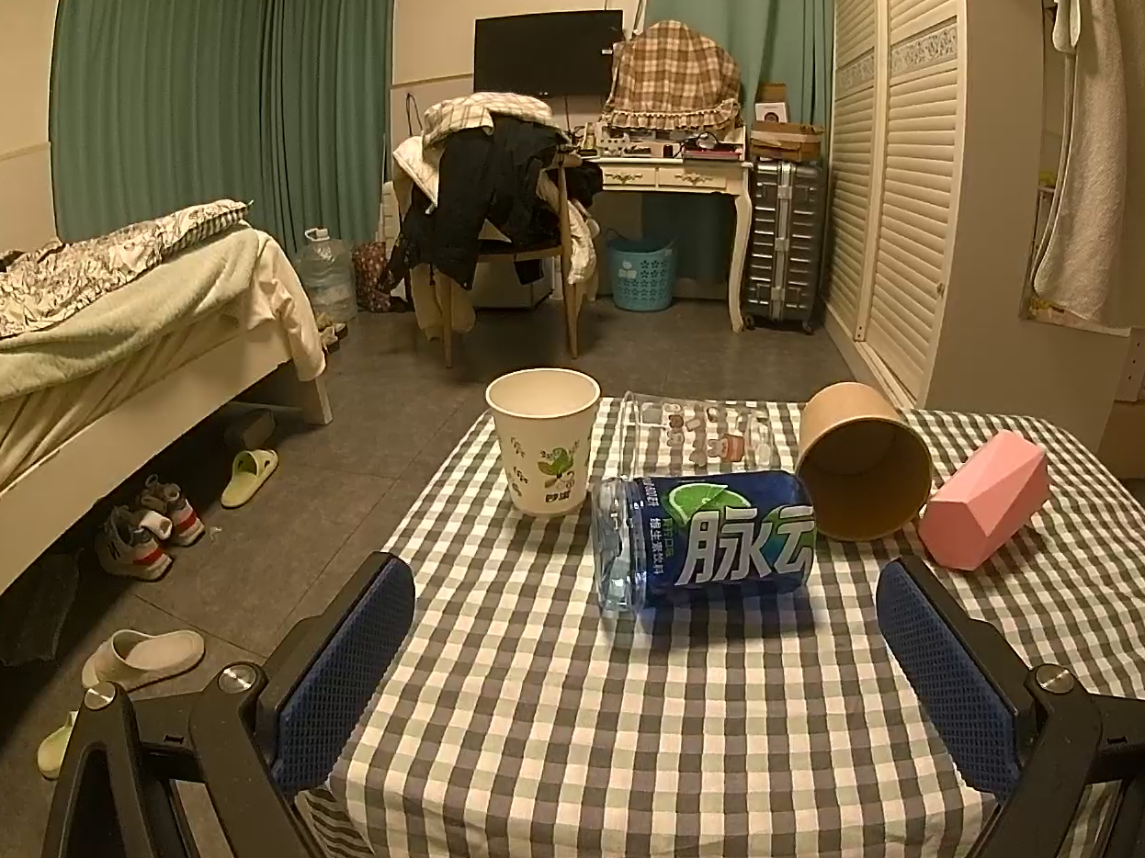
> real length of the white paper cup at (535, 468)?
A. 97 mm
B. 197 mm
A
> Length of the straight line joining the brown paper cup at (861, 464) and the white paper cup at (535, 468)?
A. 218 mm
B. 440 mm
A
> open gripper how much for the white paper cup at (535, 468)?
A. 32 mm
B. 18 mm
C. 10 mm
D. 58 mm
D
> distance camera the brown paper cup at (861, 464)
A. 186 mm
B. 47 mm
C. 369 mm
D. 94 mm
C
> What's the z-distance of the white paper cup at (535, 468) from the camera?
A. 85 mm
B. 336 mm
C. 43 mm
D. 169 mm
B
